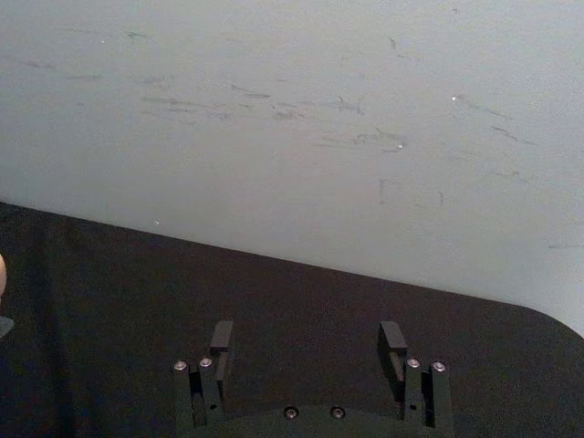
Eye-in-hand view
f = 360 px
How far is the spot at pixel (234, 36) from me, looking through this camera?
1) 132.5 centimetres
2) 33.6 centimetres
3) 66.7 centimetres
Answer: 2
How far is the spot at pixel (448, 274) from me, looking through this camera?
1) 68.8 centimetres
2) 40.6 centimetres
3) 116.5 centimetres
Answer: 2
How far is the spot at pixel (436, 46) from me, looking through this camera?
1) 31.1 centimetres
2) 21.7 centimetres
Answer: 1
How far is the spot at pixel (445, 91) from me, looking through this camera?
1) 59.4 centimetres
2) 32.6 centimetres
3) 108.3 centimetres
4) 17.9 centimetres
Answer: 2
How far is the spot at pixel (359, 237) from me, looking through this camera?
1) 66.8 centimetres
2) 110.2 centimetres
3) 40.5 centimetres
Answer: 3
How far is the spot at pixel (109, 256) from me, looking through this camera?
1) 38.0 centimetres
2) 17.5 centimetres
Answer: 1
